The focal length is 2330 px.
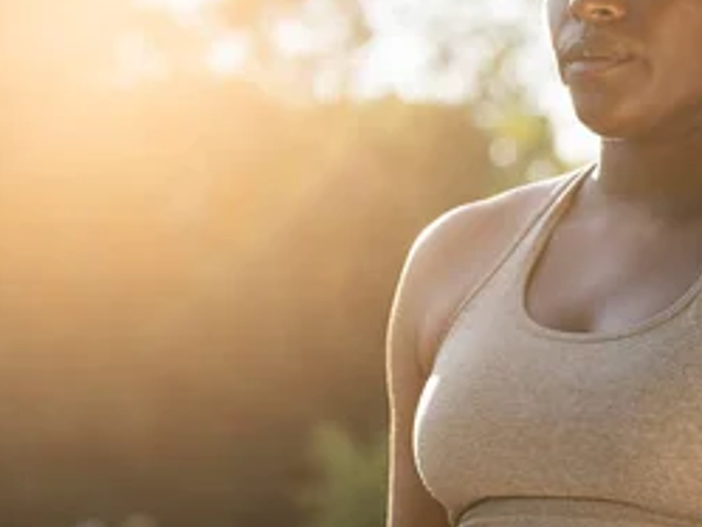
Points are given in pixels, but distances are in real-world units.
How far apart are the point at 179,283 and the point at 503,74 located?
13.1 meters

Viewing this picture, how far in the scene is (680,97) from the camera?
7.11 ft

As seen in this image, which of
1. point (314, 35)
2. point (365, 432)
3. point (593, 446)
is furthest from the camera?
point (314, 35)

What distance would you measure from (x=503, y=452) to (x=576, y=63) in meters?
0.37

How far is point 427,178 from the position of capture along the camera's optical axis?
37.2 m

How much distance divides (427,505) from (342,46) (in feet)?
149

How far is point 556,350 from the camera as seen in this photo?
2.10 metres

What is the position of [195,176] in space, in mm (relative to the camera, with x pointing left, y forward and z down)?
(2391, 36350, -1348)

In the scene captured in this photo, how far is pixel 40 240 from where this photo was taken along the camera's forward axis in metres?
34.3

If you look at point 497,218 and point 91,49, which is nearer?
point 497,218

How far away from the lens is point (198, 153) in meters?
36.6

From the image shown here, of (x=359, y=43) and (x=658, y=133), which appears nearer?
(x=658, y=133)

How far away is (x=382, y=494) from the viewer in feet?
75.8

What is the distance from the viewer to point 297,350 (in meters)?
35.6

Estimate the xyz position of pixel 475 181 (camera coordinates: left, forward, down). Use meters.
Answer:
(-1.99, 37.51, -1.31)

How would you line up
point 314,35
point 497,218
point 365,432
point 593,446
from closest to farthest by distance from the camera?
point 593,446
point 497,218
point 365,432
point 314,35

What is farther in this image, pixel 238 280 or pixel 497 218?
pixel 238 280

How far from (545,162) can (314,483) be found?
407 inches

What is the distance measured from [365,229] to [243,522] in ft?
16.4

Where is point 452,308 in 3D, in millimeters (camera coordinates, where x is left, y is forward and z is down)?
(-102, 2355, 45)

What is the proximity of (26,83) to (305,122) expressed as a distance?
5.44 meters

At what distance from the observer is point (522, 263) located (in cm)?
227

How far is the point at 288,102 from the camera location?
135 feet
